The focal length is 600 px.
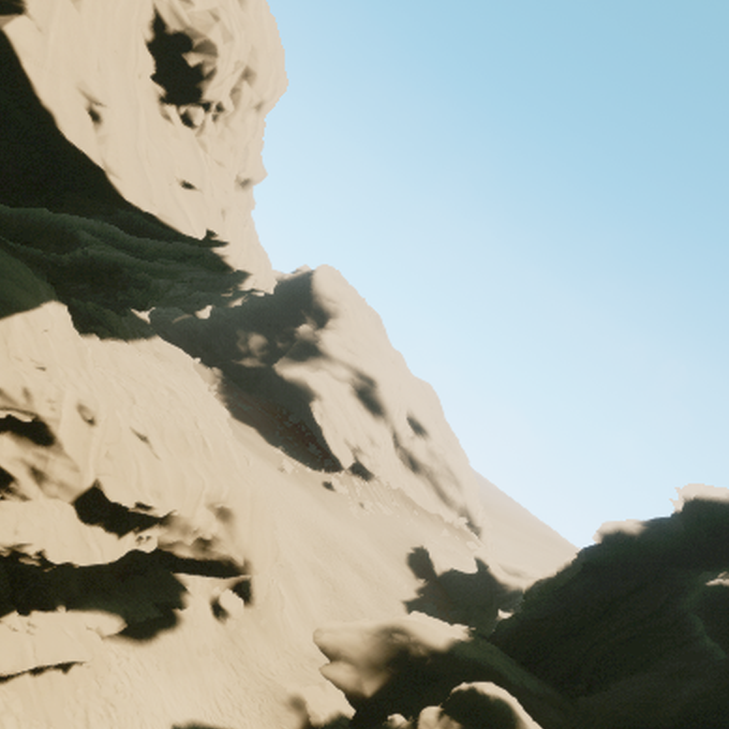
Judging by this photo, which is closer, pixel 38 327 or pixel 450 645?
pixel 38 327

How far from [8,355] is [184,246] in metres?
9.65

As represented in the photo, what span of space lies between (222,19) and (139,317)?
1079 inches

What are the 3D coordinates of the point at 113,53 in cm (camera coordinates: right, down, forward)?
(-692, -833, 1661)

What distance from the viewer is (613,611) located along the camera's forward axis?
22574mm

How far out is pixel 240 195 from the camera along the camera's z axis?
23.8 m

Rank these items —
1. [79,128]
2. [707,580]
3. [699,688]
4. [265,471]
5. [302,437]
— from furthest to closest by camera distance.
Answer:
[302,437], [265,471], [707,580], [699,688], [79,128]

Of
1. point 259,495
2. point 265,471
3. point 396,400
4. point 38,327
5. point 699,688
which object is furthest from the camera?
point 396,400

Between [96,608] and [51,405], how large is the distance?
8.43 metres

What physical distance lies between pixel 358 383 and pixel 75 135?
200 ft

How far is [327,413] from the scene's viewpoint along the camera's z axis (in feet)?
215

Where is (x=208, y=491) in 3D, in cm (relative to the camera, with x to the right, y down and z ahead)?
(-591, 485, 2154)

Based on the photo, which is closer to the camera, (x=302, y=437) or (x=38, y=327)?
(x=38, y=327)

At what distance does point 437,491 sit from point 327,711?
52.3m

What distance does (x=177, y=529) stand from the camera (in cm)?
2045

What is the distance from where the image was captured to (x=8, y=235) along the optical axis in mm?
22582

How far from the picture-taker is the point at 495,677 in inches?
802

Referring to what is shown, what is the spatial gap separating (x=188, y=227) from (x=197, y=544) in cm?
1217

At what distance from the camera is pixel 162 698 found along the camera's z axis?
19.4m

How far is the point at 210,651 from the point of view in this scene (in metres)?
24.5

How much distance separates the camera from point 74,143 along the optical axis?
1303 centimetres

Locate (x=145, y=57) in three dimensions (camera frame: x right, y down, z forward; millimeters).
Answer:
(-6642, -9009, 18303)

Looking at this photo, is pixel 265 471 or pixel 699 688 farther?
pixel 265 471
